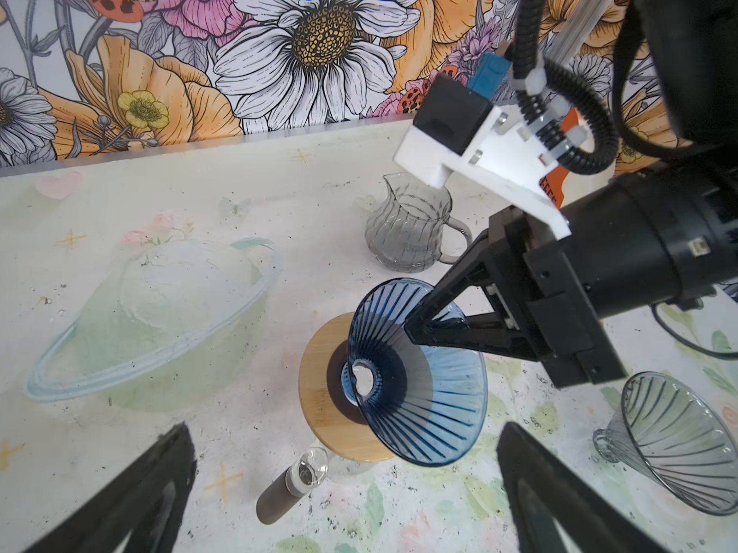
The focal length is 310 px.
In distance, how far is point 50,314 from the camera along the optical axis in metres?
0.309

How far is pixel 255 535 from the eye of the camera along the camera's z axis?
0.267 m

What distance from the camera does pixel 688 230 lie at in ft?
0.436

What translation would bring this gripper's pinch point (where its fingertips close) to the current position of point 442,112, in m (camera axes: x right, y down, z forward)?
(0.043, -0.123, 0.057)

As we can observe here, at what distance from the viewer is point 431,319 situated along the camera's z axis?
0.203 meters

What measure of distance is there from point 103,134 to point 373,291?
498mm

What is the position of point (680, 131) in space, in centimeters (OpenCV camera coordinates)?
(12.2, -5.3, 12.9)

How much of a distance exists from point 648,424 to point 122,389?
54.4 centimetres

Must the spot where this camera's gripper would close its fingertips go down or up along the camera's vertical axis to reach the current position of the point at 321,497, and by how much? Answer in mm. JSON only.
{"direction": "down", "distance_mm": 142}

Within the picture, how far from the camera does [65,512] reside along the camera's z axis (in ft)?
0.796

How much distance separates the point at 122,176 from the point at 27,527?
37.4 cm

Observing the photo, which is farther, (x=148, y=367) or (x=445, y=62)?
(x=445, y=62)

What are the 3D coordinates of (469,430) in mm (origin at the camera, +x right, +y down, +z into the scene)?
(56, 82, 184)

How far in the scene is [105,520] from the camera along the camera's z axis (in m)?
0.061

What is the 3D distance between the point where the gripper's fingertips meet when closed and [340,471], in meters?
0.245

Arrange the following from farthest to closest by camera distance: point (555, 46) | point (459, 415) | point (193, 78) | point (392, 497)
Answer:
point (555, 46), point (193, 78), point (392, 497), point (459, 415)

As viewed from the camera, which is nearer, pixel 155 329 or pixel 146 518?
pixel 146 518

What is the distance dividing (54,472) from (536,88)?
43.1 cm

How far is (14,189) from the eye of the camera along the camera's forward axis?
0.366m

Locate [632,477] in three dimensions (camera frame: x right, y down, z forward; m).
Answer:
(0.286, 0.205, 0.369)

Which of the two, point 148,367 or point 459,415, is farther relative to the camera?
point 148,367

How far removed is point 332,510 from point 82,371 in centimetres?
27.3

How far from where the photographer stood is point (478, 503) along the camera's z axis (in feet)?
1.048

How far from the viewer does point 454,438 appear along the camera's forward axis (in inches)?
7.16

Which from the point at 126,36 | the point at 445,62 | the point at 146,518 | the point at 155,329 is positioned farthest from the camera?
the point at 445,62

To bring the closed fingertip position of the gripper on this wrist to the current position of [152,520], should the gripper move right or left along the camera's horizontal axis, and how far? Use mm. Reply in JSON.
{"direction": "left", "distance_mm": 48}
